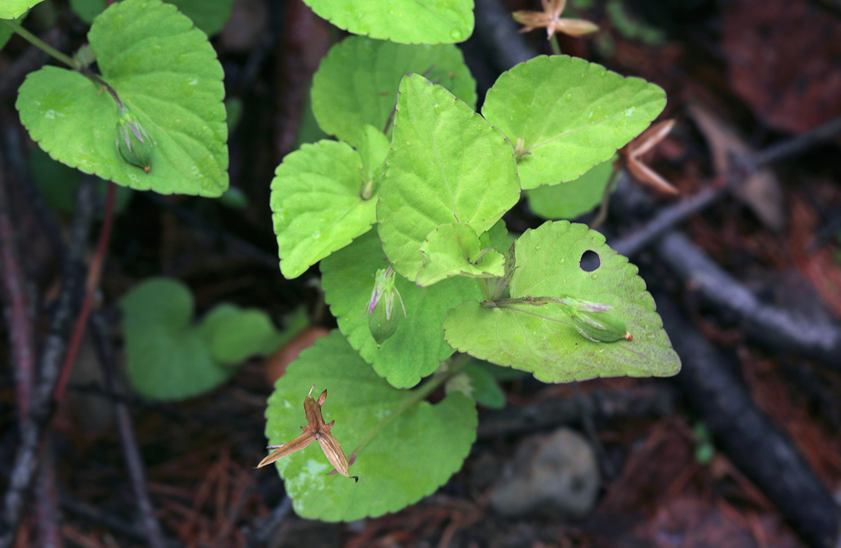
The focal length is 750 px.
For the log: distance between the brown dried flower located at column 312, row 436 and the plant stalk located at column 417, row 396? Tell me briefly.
About 23 millimetres apart.
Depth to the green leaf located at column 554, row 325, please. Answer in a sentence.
The depth is 93 millimetres.
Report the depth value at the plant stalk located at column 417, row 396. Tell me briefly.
113 millimetres, roughly.
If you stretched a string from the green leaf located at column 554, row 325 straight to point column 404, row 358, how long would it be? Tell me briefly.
Approximately 19 millimetres.
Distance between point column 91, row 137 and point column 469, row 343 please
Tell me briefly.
roughly 57 millimetres
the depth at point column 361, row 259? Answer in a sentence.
The depth is 101 millimetres.
